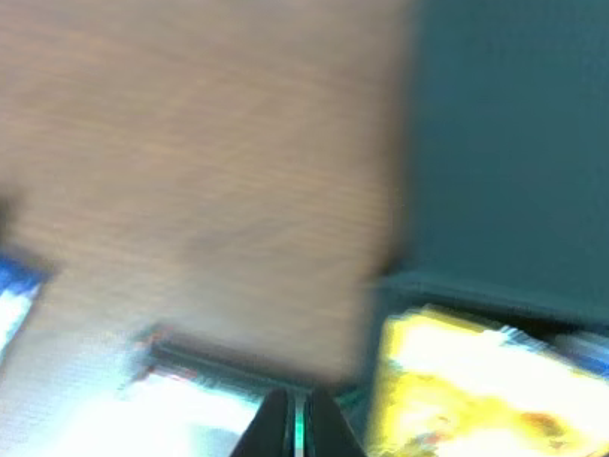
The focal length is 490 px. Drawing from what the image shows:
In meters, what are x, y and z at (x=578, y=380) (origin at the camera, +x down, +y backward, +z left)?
(0.071, -0.227, -0.129)

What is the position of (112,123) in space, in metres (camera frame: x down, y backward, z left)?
(-0.069, -0.316, 0.126)

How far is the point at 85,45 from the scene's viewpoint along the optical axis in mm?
319

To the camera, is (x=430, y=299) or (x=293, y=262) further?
(x=293, y=262)

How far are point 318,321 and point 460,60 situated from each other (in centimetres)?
19.2

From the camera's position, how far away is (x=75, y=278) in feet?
1.004

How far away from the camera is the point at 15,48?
1.040 ft

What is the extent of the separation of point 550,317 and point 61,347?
29.7 cm

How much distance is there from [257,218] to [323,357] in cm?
9.9

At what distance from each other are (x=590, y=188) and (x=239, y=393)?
23.4cm

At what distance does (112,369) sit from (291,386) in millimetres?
114

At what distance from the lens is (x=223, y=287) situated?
0.310 metres

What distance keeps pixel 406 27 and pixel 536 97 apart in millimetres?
96

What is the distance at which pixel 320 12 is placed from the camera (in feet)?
1.076

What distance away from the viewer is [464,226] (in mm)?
251

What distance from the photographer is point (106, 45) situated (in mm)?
320

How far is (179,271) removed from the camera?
0.309 m

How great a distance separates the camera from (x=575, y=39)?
33.3cm

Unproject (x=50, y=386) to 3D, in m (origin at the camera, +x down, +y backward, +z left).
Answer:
(0.100, -0.300, 0.161)

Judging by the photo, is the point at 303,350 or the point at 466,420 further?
the point at 303,350
